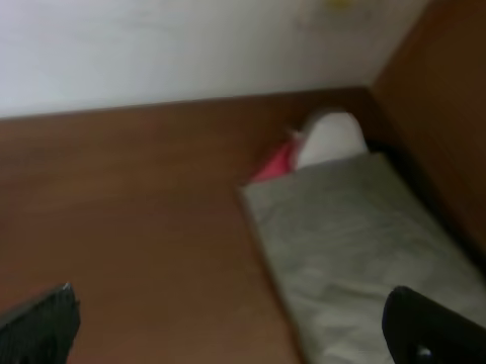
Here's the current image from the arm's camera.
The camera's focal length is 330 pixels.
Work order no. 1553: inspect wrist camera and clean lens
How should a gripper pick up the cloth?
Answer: Pinch an edge and lift slowly.
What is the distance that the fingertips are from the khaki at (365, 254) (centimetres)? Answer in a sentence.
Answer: The khaki at (365, 254) sits 35.5 cm from the gripper's fingertips.
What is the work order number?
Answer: 1553
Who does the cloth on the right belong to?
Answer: Can't tell from the photo.
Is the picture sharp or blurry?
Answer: It is blurry, and fairly dim as well.
